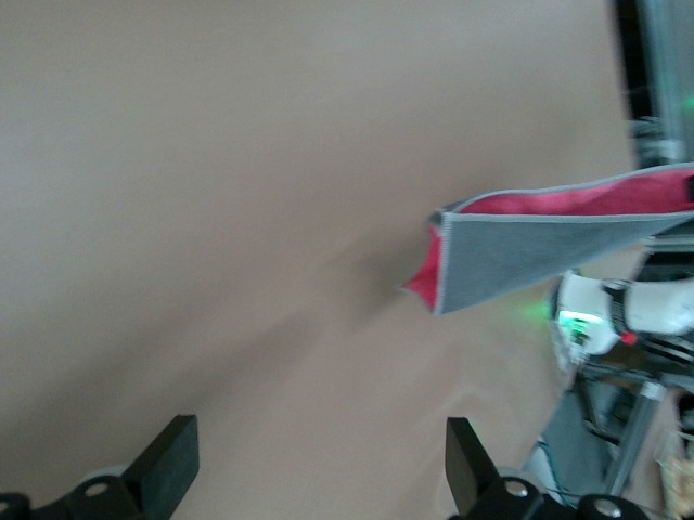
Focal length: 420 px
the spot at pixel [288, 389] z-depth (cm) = 54.0
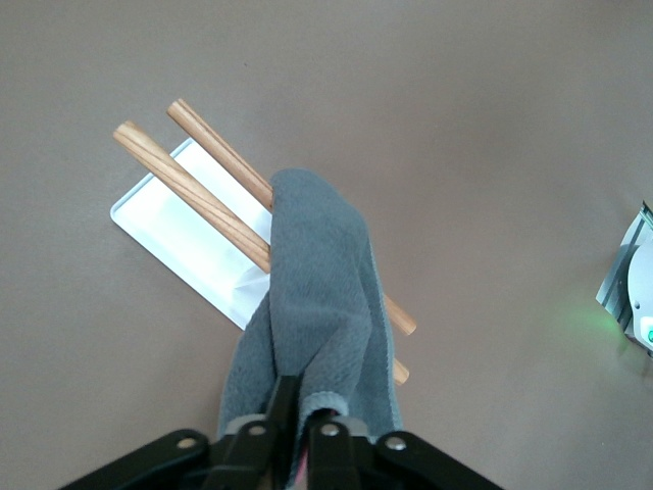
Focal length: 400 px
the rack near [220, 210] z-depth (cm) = 23.5
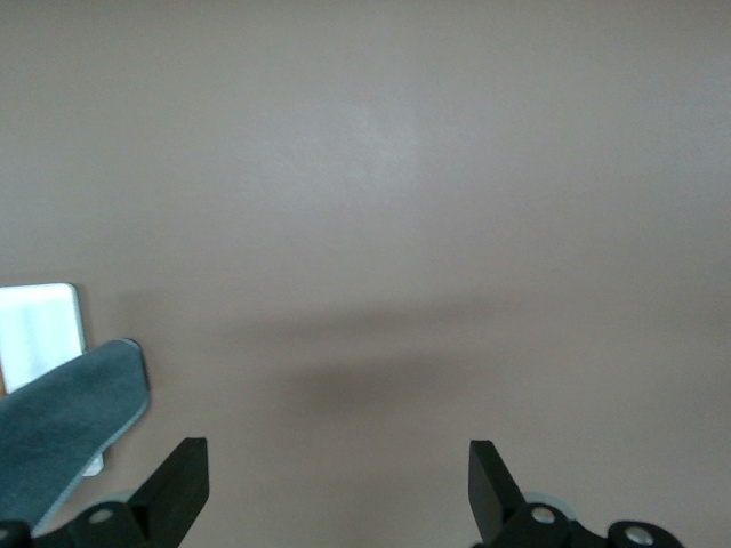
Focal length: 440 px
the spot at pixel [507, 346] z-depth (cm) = 53.6
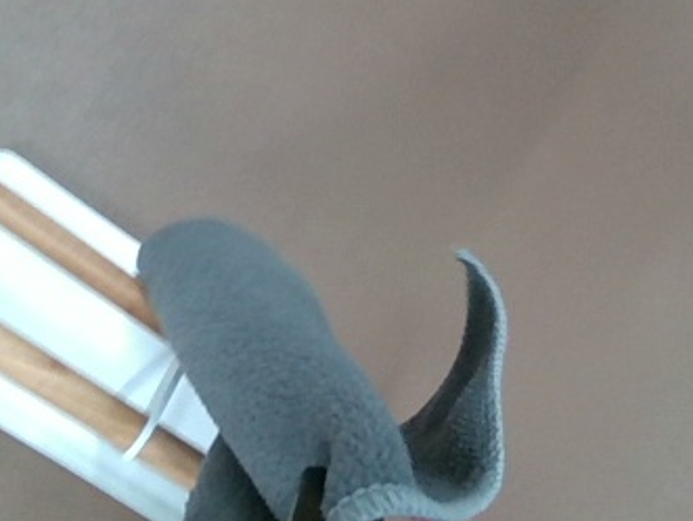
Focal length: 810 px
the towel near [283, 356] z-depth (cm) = 19.7
